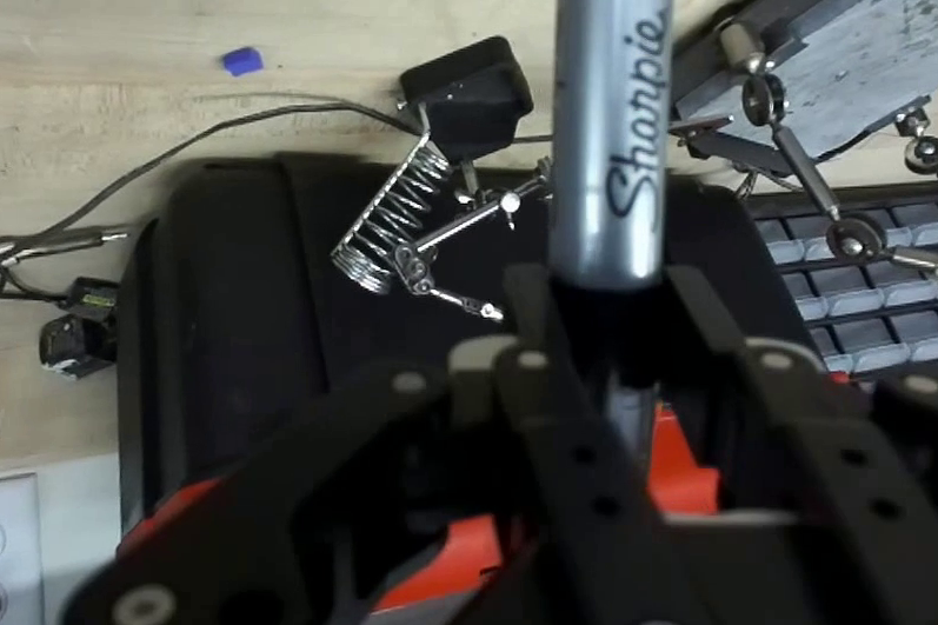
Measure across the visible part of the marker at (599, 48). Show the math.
Real size: about 2.0 cm
Edges: (556, 47), (671, 51)
Size in the image = sqrt((671 - 556)^2 + (51 - 47)^2) = 115 px
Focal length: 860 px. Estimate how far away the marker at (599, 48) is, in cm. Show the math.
Depth = focal length * real size / size in the image = 860 * 2.0 / 115 = 15.0 cm
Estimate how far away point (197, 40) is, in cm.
35.9
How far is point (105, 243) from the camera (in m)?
0.49
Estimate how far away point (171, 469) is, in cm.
38.4
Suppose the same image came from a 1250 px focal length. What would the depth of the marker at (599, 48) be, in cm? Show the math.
Depth = focal length * real size / size in the image = 1250 * 2.0 / 115 = 21.7 cm
